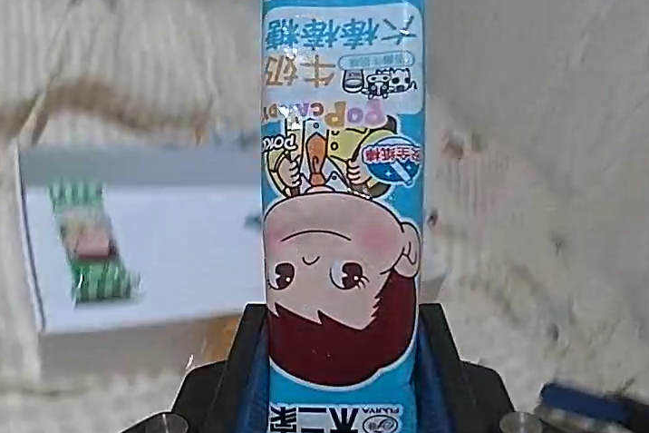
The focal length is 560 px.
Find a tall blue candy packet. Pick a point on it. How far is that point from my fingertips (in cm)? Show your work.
Where the fingertips would meet: at (338, 328), depth ~ 13.1 cm
Tall blue candy packet: at (342, 3), depth ~ 10.7 cm
Forward = object depth - fingertip depth = 10.7 - 13.1 = -2.4 cm
Right of the fingertips ~ 0.1 cm
Down from the fingertips ~ -7.1 cm
Total distance = sqrt(forward**2 + right**2 + down**2) = sqrt((-2.4)**2 + 0.1**2 + (-7.1)**2) = 7.5 cm
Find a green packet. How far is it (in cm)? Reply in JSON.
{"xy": [100, 273], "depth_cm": 31.2}
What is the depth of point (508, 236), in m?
0.702
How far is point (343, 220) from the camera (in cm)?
11.1
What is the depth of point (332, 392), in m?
0.108
